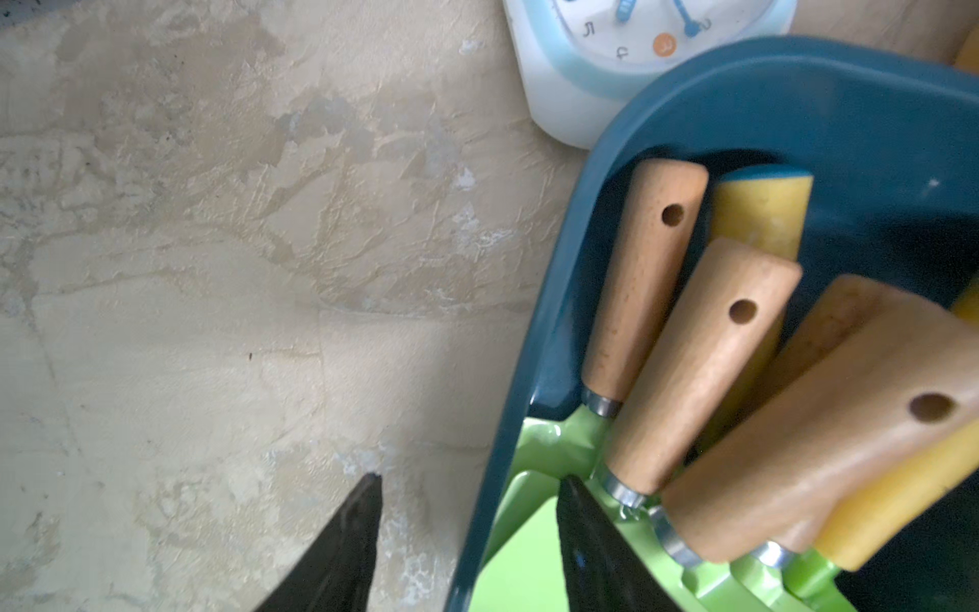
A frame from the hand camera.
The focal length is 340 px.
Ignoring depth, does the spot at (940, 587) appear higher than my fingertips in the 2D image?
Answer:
No.
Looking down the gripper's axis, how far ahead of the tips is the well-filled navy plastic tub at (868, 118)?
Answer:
Roughly 0.04 m ahead of the tips.
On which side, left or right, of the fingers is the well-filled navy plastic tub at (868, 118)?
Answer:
Hmm, right.
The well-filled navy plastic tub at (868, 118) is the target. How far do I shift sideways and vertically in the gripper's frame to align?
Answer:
The gripper should go 0.10 m right and 0.09 m up.
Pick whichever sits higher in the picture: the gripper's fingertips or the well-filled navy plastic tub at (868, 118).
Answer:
The well-filled navy plastic tub at (868, 118) is higher in the picture.
